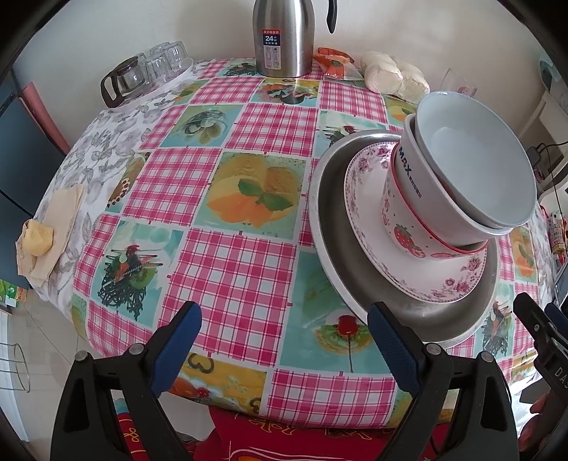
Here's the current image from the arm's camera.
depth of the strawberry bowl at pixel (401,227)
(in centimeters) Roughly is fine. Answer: Around 15 cm
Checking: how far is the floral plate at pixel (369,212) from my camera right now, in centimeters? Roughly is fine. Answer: Around 20 cm
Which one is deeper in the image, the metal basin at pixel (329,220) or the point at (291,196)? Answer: The point at (291,196)
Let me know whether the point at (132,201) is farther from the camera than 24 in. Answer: No
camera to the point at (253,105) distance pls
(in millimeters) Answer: Around 324 mm
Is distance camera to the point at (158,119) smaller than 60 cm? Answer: Yes
